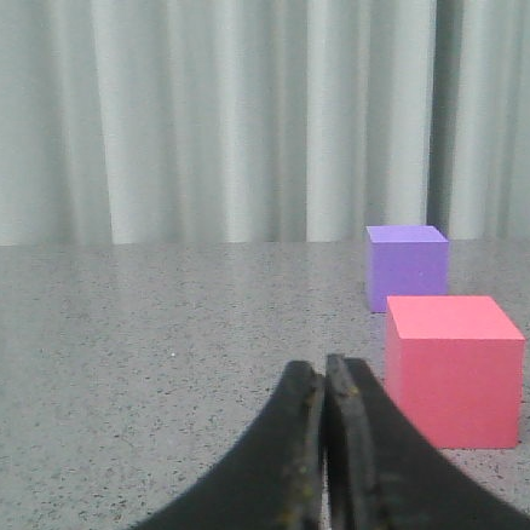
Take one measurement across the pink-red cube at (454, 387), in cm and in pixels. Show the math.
Actual size: about 8.1 cm
Endpoints: (454, 297), (454, 447)
Apparent size = 447 - 297 = 150 px
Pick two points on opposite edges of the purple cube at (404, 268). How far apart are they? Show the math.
Actual size: about 6.4 cm
Endpoints: (368, 268), (447, 268)
Apparent size = 447 - 368 = 79 px
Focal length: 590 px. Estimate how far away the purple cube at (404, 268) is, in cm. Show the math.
Depth = focal length * actual size / apparent size = 590 * 6.4 / 79 = 47.8 cm
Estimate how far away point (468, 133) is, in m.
0.69
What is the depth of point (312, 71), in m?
0.67
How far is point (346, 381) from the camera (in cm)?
10.6
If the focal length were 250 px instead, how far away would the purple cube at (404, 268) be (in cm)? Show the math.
Depth = focal length * actual size / apparent size = 250 * 6.4 / 79 = 20.3 cm
